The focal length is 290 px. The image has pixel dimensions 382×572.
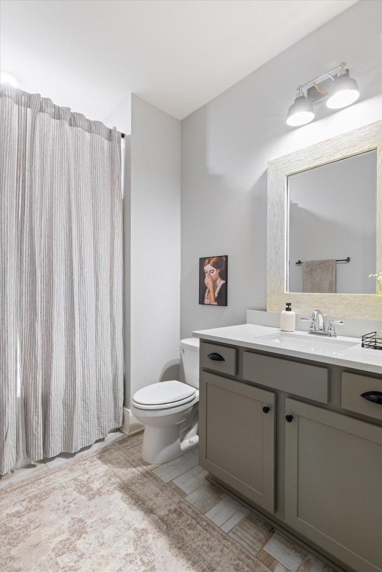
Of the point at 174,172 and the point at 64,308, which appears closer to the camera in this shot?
the point at 64,308

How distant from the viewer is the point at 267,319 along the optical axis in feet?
6.19

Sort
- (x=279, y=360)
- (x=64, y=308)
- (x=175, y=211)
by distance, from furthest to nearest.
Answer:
(x=175, y=211) → (x=64, y=308) → (x=279, y=360)

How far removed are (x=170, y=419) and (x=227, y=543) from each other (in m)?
0.69

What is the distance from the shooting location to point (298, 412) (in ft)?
3.91

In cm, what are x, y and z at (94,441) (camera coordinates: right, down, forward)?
(-69, 111, 206)

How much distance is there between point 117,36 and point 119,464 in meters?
2.65

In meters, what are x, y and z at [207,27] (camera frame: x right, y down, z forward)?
(0.09, -1.50, 1.68)

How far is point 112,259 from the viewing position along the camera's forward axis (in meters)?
2.21

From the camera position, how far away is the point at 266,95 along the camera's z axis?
193 centimetres

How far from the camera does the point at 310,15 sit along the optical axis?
159 centimetres

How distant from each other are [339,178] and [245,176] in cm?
67

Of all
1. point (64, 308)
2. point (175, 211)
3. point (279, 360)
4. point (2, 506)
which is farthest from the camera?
point (175, 211)

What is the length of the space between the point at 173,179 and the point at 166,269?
2.63 ft

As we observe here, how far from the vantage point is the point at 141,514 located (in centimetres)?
145

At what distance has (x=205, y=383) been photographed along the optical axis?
5.31ft

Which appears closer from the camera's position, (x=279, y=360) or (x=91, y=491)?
(x=279, y=360)

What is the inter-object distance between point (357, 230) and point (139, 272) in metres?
1.52

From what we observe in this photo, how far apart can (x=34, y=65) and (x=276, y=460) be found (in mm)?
2721

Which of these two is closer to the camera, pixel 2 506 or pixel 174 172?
pixel 2 506

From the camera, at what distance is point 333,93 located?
151cm

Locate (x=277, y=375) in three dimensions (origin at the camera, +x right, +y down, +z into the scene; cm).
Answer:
(37, 39, 126)

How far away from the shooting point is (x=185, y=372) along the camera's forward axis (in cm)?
222
